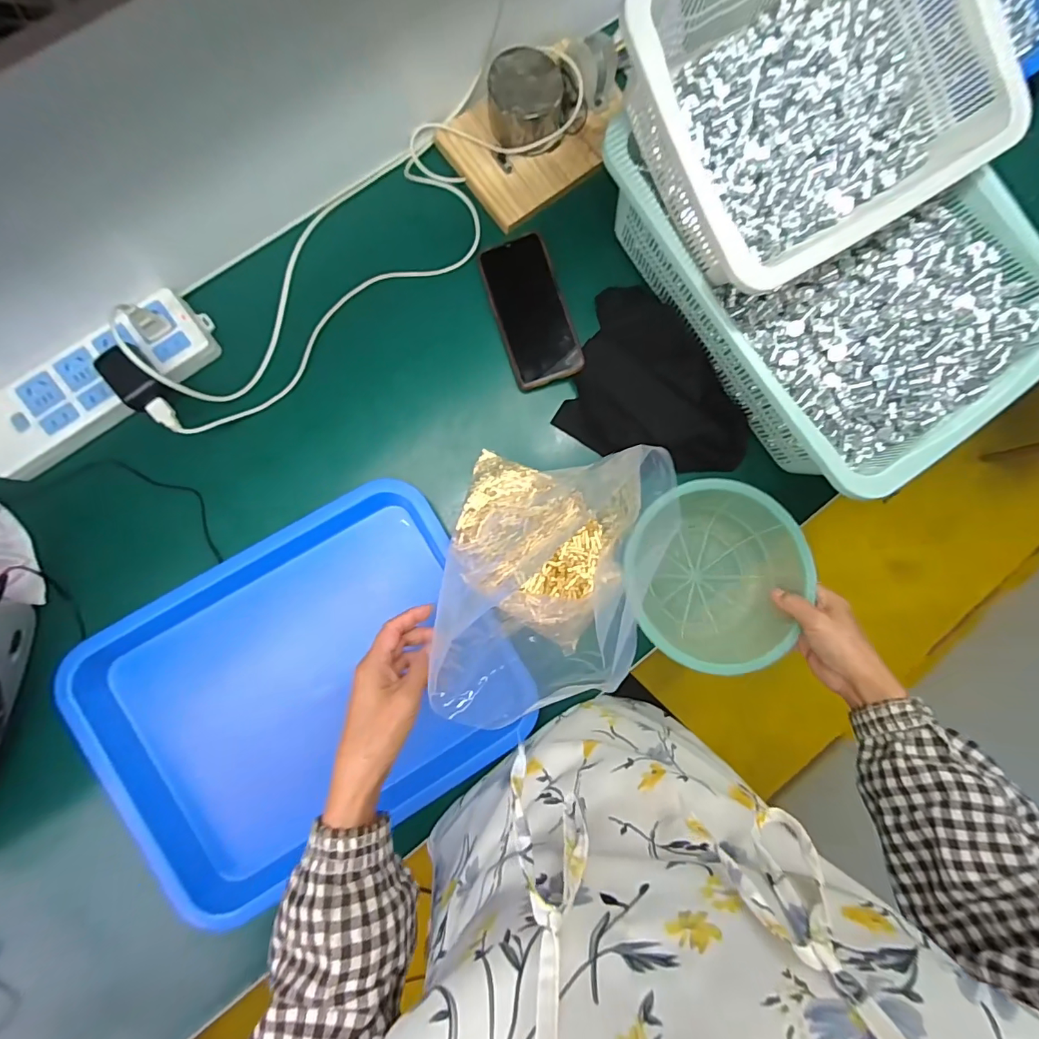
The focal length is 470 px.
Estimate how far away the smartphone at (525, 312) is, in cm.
51.9
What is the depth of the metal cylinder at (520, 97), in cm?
50.8
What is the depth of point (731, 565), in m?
0.459
